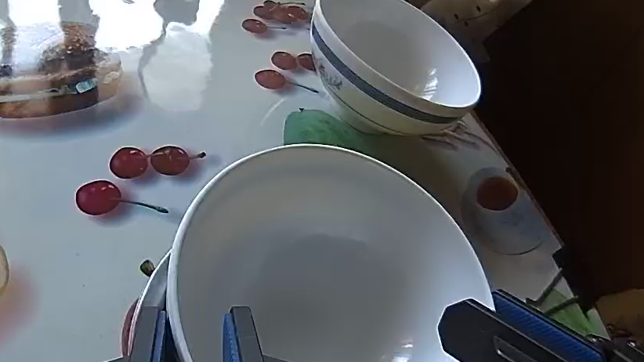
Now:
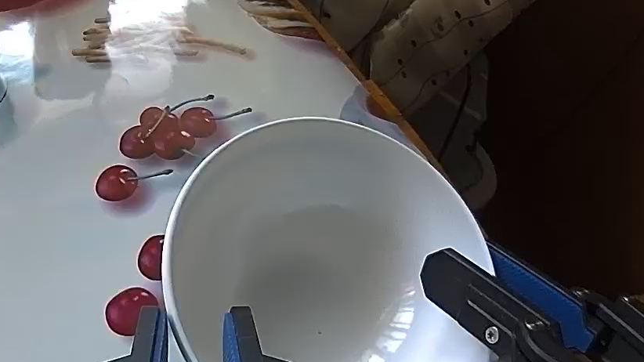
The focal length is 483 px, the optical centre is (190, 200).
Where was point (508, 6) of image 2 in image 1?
[494, 14]
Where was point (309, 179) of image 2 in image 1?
[375, 12]
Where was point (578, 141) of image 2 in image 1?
[555, 156]
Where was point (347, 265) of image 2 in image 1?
[395, 61]
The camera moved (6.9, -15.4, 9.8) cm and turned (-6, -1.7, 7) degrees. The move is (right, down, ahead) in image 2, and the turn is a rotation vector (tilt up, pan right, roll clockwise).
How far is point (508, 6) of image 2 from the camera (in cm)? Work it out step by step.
In image 1: (494, 14)
Lens distortion: too large to triangulate
Depth ~ 36.4 cm
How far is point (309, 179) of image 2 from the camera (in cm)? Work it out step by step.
In image 1: (375, 12)
Lens distortion: too large to triangulate
Depth ~ 15.7 cm
